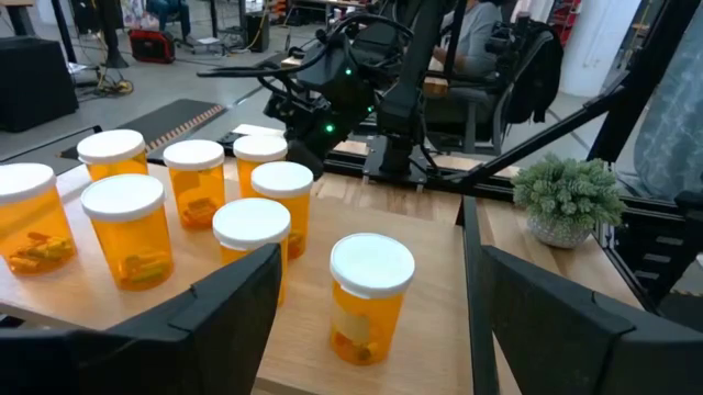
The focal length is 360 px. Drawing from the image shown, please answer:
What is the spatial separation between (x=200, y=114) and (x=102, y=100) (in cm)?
96.2

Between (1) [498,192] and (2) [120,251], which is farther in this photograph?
(1) [498,192]

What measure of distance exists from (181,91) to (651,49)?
3.783 meters

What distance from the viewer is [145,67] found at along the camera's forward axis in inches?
160.14

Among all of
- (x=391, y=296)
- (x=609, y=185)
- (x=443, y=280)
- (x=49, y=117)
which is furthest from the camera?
(x=49, y=117)

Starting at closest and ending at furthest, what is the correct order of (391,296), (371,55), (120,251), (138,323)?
(138,323)
(391,296)
(120,251)
(371,55)

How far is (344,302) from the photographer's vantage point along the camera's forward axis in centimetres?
18.6

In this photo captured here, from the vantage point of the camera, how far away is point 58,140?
2.427m

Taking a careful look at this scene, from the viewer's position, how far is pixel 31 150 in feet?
7.592

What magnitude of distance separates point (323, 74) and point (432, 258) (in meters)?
0.256

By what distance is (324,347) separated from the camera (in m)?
0.218

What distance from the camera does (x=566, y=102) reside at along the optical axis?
3.936 m

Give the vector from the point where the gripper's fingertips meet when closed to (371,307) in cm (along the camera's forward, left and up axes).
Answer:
(7.2, 0.1, -3.6)

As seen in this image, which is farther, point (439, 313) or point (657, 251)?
point (657, 251)

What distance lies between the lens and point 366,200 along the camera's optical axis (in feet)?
2.137

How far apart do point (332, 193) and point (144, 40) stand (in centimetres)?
444.5

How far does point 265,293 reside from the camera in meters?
0.089

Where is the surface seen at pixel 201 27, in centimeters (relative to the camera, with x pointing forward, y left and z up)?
(477.8, 206.0, 234.0)

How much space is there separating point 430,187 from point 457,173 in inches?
2.58

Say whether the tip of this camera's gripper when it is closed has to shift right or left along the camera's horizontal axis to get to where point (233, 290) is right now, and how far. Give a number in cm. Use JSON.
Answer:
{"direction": "left", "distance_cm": 3.5}

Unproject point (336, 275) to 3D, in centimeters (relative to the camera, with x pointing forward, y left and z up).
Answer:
(18.4, 0.9, -3.9)

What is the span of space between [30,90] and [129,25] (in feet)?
6.005

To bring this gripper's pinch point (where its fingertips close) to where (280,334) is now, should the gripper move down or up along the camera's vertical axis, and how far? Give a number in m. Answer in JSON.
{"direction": "down", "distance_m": 0.065}

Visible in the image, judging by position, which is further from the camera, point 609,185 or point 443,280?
point 609,185

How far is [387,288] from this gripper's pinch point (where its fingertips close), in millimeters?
70

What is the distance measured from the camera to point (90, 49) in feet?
11.808

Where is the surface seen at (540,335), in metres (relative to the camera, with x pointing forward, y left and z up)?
(0.076, -0.040, -0.029)
